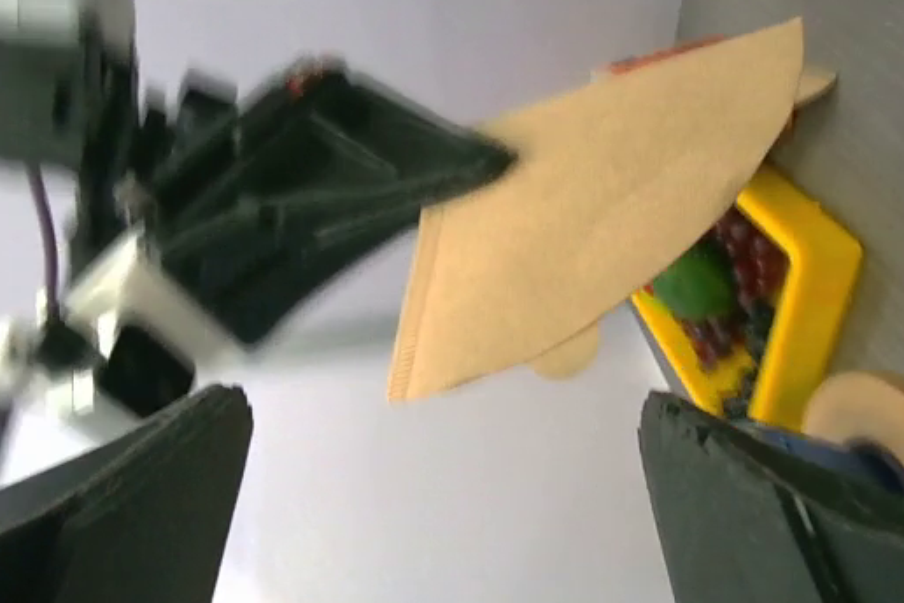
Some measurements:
Would you need to slide right to line up with the yellow tray seen at (826, 253)? Write 1 for yes and 0 for no. Answer: 1
Quick check: fingertips to the yellow tray seen at (826, 253), along the approach axis, how far? A rough figure will do. Answer: ~263 millimeters
